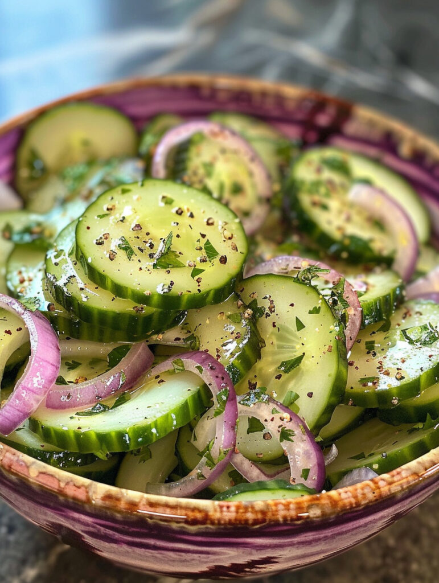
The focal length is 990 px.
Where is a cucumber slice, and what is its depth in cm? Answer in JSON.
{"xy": [125, 415], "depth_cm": 25.7}
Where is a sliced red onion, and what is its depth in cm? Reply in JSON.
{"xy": [222, 422], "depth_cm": 25.6}
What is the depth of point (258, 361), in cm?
27.7
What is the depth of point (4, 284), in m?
0.309
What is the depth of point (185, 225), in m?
0.284
